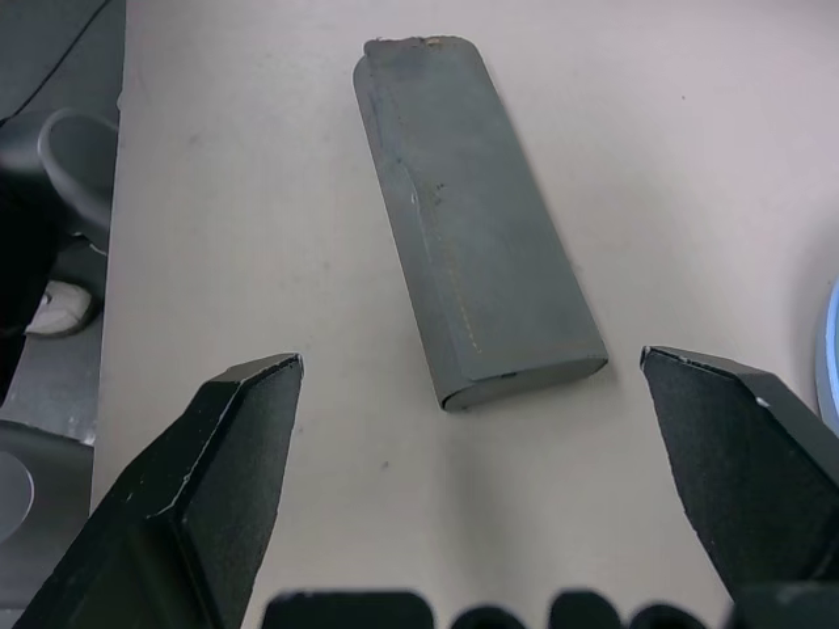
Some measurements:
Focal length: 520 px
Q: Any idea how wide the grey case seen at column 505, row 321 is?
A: About 5.5 cm, judging by the image.
